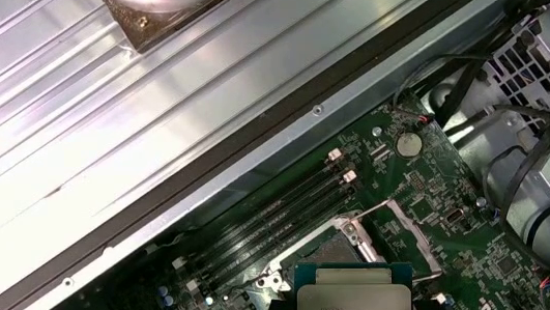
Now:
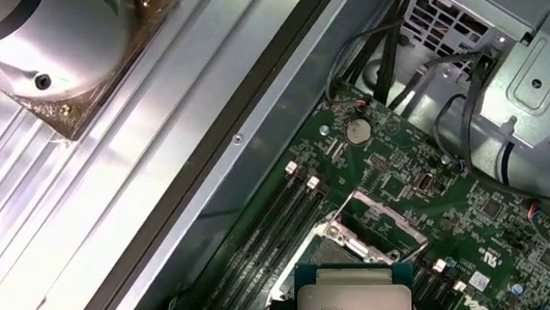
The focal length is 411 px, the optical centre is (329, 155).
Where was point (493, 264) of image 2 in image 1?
out of view
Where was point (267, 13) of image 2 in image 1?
[362, 2]
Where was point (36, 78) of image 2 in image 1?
out of view
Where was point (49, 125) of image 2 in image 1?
[122, 30]
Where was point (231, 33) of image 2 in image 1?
[321, 8]
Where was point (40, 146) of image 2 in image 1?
[107, 46]
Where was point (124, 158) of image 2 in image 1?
[180, 86]
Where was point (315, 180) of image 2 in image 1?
[352, 175]
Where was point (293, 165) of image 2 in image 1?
[337, 153]
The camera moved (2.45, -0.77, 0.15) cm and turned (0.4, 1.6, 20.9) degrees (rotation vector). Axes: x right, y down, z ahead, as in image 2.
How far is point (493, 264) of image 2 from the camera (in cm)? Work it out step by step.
Match in image 1: out of view, so can't triangulate
Depth ≈ 32.2 cm
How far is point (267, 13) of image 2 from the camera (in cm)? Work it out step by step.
Match in image 1: (362, 2)
Lens distortion: small
Corrected for the turn = (362, 2) rotated by (-0.4, -1.6, -20.9) degrees = (295, 6)
Shift in x = 295 − 267 = 28 px
Pixels from centre = 295 − 329 = -34 px
Depth = (focal length × move right − pixels from centre × move ahead) ÷ shift = (411 × 2.45 − (-34) × 0.15) ÷ 28 = (1006.95 − (-5.1)) ÷ 28 = 1012.05 ÷ 28 = 36.1 cm
